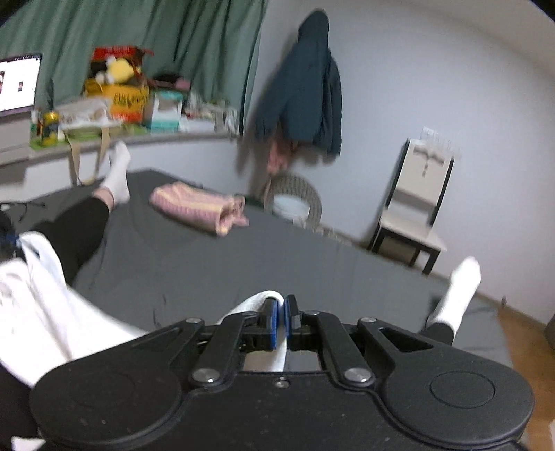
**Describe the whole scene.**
This is an indoor room with a large dark grey surface in the middle and a folded pinkish cloth lying on it. White fabric is at the left, and black device parts fill the bottom of the view. Plain pale walls and a ledge crowded with assorted items are in the background.

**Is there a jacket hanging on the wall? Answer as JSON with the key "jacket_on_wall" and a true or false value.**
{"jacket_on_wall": true}

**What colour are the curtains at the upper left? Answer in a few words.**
Green

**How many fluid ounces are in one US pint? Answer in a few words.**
16 fluid ounces

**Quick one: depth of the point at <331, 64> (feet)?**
4.4

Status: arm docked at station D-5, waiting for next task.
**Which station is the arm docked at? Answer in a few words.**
D-5

